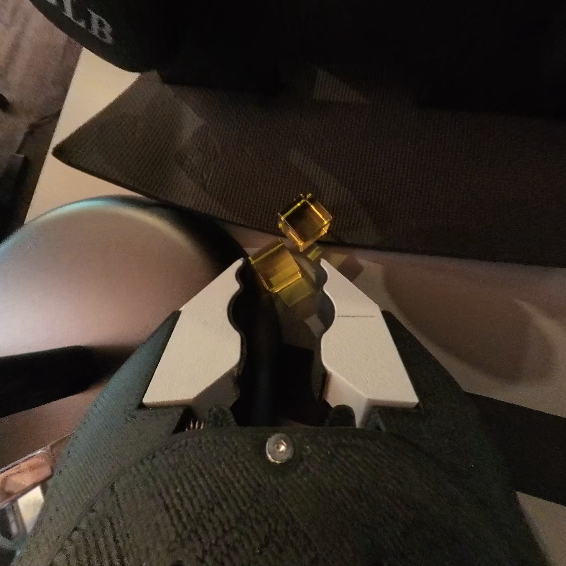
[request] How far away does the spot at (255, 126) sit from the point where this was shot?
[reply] 18.1 centimeters.
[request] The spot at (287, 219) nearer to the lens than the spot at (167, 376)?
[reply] No.
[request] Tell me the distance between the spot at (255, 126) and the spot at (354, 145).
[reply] 7.6 centimeters.
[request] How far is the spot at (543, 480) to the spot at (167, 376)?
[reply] 21.7 centimeters.
